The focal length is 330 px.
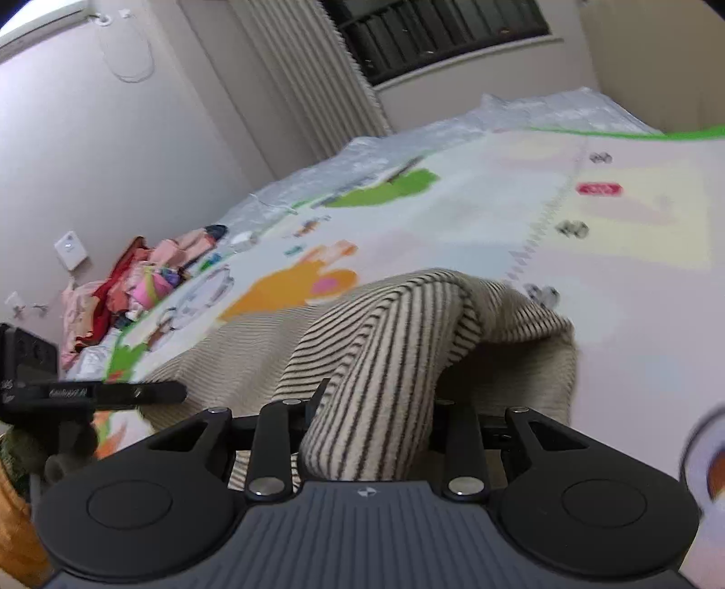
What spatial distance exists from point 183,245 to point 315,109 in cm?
157.2

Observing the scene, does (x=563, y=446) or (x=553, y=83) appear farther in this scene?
(x=553, y=83)

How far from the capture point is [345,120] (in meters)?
2.061

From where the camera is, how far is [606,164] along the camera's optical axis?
1.068 ft

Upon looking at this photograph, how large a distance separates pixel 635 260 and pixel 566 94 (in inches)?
38.24

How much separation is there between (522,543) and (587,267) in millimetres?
250

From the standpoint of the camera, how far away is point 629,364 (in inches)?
5.95

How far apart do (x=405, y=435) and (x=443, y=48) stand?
2.325 m

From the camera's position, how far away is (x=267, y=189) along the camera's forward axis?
1595 millimetres

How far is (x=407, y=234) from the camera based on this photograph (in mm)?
402

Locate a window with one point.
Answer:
(434, 32)

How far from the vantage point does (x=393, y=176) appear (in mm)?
665

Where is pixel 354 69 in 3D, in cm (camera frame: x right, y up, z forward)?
(-7.7, 153.0, 178.5)

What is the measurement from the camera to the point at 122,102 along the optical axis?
1.213 meters

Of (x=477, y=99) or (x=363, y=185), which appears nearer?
(x=363, y=185)

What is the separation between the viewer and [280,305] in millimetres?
404

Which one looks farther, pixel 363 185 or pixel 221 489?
pixel 363 185

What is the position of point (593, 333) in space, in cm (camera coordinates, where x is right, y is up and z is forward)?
(14.6, -1.7, 18.1)
